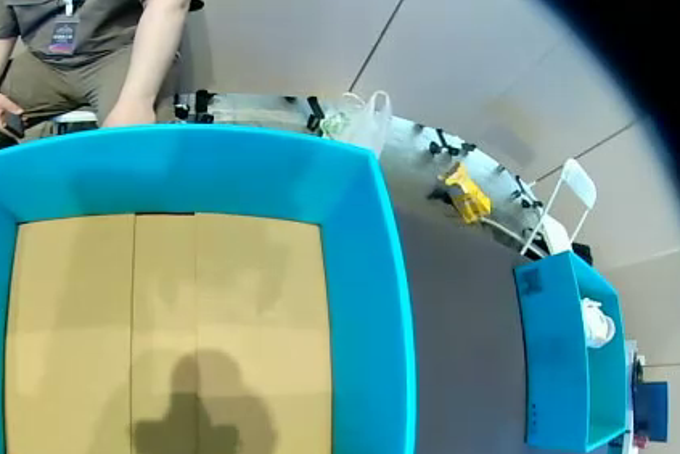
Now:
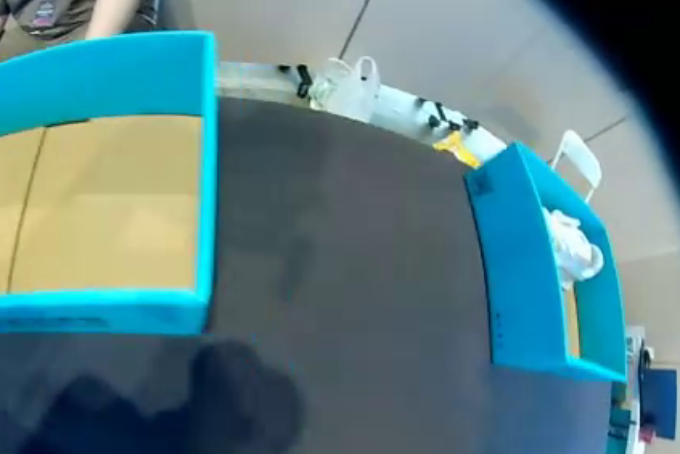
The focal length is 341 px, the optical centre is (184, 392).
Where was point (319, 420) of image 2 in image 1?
out of view
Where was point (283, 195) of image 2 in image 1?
hidden
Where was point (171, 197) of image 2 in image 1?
[303, 332]
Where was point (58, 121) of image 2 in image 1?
[152, 210]
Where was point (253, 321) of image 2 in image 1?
out of view
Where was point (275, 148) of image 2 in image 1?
hidden
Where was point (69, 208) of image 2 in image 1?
[193, 339]
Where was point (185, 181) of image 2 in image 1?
[315, 311]
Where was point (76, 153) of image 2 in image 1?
[186, 260]
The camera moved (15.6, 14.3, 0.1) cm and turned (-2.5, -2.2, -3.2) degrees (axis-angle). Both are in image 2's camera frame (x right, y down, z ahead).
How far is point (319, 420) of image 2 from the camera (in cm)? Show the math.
Match in image 1: out of view, so can't triangulate
Depth ≈ 33.8 cm
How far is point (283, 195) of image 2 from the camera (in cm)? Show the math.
Match in image 1: hidden, so can't triangulate
Depth ≈ 32.8 cm
